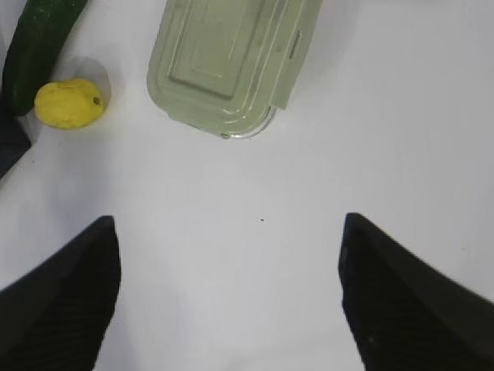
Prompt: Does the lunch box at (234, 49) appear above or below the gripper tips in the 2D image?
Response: Above

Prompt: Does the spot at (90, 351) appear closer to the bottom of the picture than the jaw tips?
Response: Yes

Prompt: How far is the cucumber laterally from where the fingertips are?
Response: Left by 0.161 metres

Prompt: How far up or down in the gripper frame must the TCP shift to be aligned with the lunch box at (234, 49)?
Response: Up by 0.027 metres

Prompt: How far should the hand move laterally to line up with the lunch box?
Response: Right by 0.008 metres

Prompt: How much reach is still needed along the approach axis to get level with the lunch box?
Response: Around 0.174 metres

